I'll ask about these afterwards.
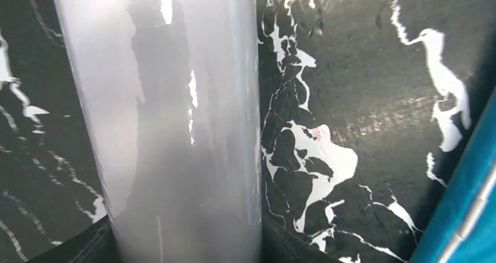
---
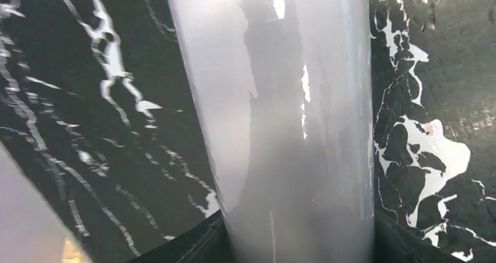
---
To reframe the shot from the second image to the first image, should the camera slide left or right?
right
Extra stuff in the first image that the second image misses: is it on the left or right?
right
